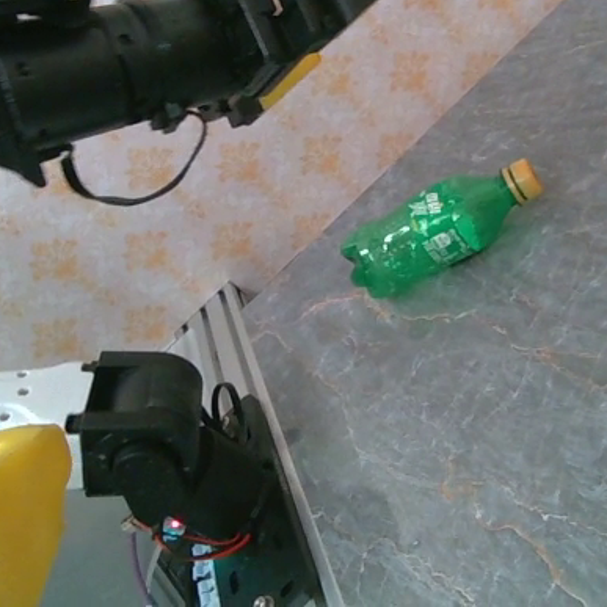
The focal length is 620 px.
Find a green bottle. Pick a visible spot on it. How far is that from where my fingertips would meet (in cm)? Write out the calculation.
Where the fingertips would meet: at (380, 456), depth ≈ 9.3 cm
Green bottle: at (439, 232), depth ≈ 45.3 cm
Forward = object depth - fingertip depth = 45.3 - 9.3 = 36.0 cm
Right of the fingertips ≈ 4.5 cm
Down from the fingertips ≈ -3.0 cm
Straight-line distance = √(forward² + right² + down²) = √(36.0² + 4.5² + (-3.0)²) = 36.4 cm
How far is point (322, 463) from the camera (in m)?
0.436
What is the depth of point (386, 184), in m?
0.645
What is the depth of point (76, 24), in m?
0.265
